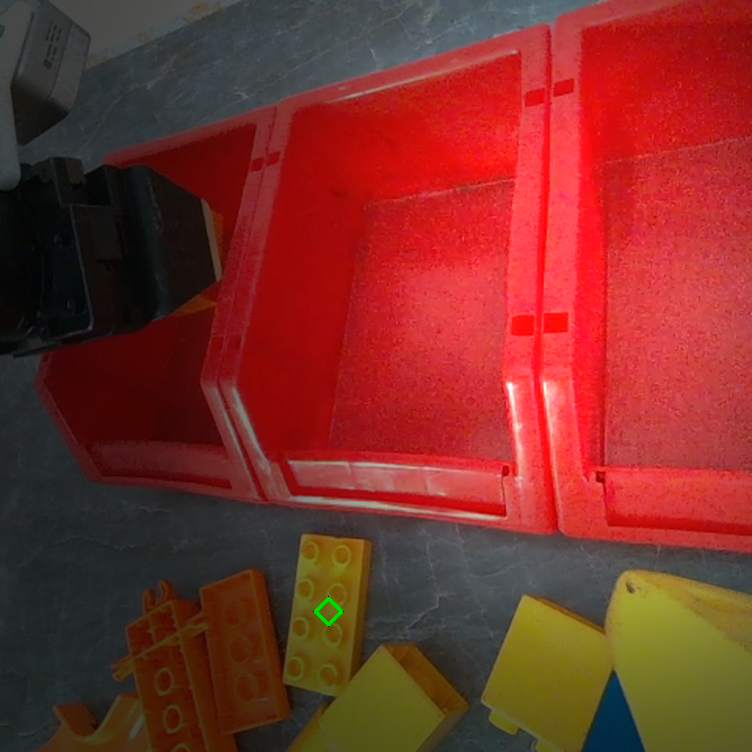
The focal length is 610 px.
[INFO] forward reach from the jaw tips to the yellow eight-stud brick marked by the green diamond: 0.123 m
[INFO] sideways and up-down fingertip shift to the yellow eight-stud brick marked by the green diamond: right by 0.012 m, down by 0.136 m
